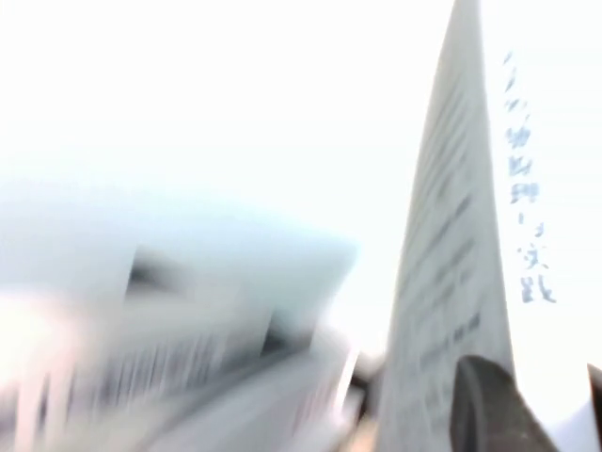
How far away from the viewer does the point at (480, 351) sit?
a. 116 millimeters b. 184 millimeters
a
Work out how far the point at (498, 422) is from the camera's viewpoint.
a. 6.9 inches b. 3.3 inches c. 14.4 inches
b
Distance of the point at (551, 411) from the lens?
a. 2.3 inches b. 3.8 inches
b
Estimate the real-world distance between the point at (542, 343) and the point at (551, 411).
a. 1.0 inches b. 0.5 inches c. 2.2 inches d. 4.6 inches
b
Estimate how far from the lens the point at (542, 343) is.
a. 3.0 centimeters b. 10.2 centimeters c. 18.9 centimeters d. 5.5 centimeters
b
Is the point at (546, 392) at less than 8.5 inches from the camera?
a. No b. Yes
b
